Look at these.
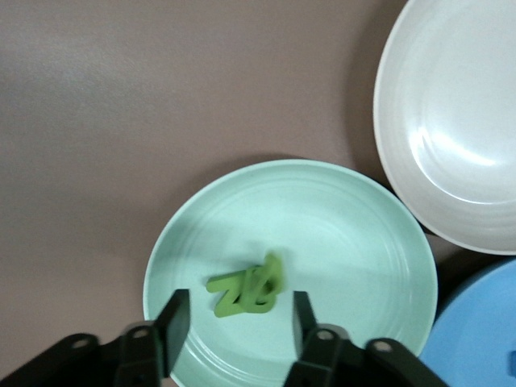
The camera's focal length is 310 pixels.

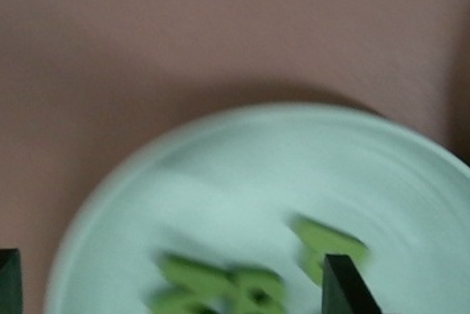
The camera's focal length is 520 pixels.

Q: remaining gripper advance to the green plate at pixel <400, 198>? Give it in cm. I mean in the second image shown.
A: Roughly 4.7 centimetres.
